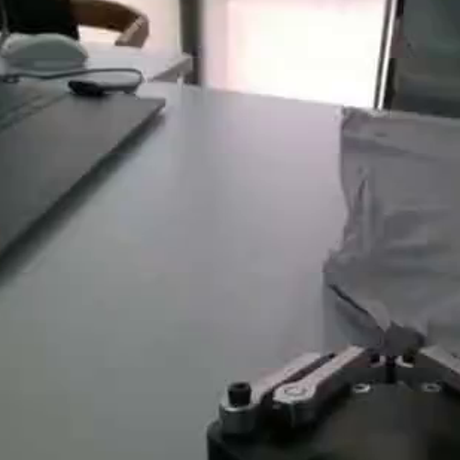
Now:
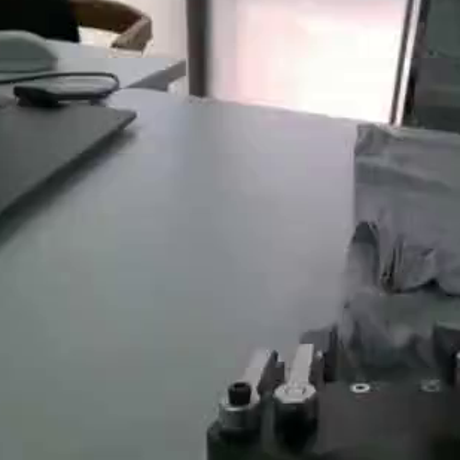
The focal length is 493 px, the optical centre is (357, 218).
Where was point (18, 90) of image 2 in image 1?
[71, 83]
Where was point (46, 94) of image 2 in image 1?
[94, 86]
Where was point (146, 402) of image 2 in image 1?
[215, 271]
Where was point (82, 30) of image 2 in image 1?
[82, 29]
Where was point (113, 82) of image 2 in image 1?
[137, 76]
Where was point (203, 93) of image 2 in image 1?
[200, 84]
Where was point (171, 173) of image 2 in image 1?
[201, 145]
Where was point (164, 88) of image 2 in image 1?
[174, 81]
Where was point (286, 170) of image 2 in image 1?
[287, 142]
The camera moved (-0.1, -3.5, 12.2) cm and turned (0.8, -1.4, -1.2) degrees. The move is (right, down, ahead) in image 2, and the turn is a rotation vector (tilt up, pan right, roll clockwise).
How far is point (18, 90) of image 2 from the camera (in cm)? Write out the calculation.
Same point in image 1: (71, 83)
Lens distortion: small
With the camera's turn undone = (71, 83) rotated by (-0.8, 1.4, 1.2) degrees = (91, 86)
Shift in x = 91 - 18 = 73 px
Pixels from centre = 91 - 357 = -266 px
Depth = (focal length * move right - pixels from centre * move ahead) / shift = (493 * (-0.1) - (-266) * 12.2) / 73 = (-49.3 - (-3245.2)) / 73 = 3195.9 / 73 = 43.8 cm
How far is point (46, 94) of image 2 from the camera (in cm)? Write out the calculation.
Same point in image 1: (94, 86)
Lens distortion: small
With the camera's turn undone = (94, 86) rotated by (-0.8, 1.4, 1.2) degrees = (113, 90)
Shift in x = 113 - 46 = 67 px
Pixels from centre = 113 - 357 = -244 px
Depth = (focal length * move right - pixels from centre * move ahead) / shift = (493 * (-0.1) - (-244) * 12.2) / 67 = (-49.3 - (-2976.8)) / 67 = 2927.5 / 67 = 43.7 cm
